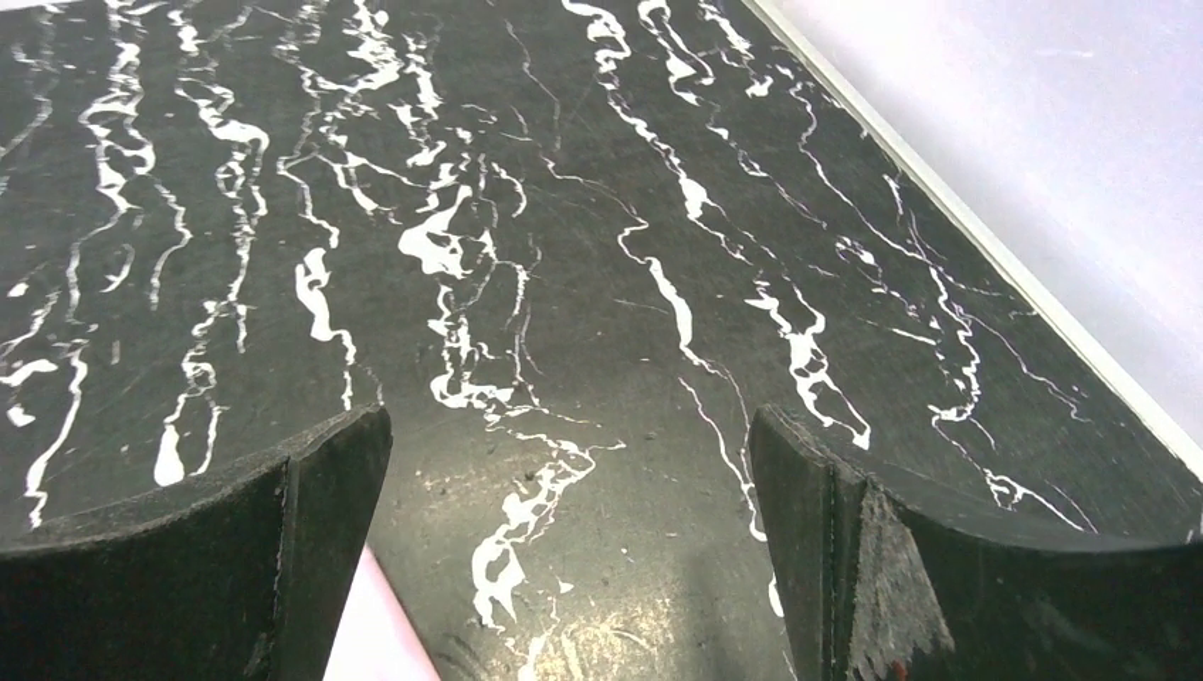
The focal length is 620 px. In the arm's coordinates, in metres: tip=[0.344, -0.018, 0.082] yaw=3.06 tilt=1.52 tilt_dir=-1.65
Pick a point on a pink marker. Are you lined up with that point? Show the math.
Pink marker: pixel (372, 624)
Where the gripper would land if it went straight down: (575, 523)
Gap right in the picture ≈ -0.057 m
Gap up in the picture ≈ -0.034 m
Picture right, in the arm's axes = (cos(yaw), sin(yaw)) = (cos(3.06), sin(3.06)) = (-0.997, 0.082)
Picture up, in the arm's axes = (-sin(yaw), cos(yaw)) = (-0.082, -0.997)
Move = gap right × picture right + gap up × picture up = -0.057 × (-0.997, 0.082) + (-0.034) × (-0.082, -0.997) = (0.060, 0.029) m
Target = tip + move = (0.344, -0.018) + (0.060, 0.029) = (0.404, 0.011) m
Length of the move = √(0.060² + 0.029²) = 0.067 m
Lined up (within 0.02 m)? 0.067 ≥ 0.02, so no
